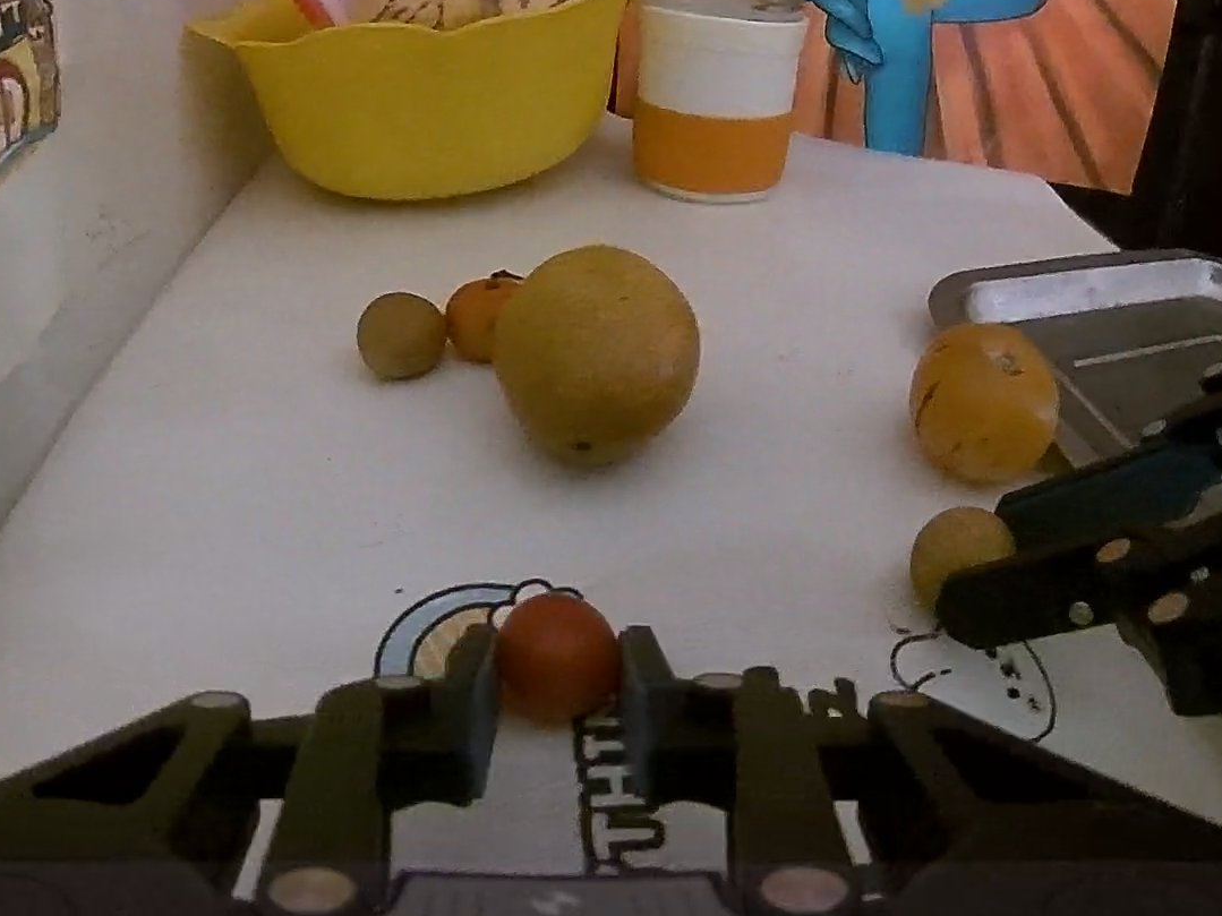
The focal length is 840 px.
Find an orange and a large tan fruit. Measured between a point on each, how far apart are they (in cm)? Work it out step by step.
Orange: pixel (981, 395), depth ≈ 20.8 cm
Large tan fruit: pixel (597, 344), depth ≈ 20.4 cm
Gap across the image ≈ 10.7 cm
Depth gap = 20.8 - 20.4 = 0.4 cm
Total distance = √(gap across the image² + depth gap²) = √(10.7² + 0.4²) = 10.7 cm
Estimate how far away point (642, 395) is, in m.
0.205
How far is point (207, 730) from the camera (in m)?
0.090
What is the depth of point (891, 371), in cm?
27.3
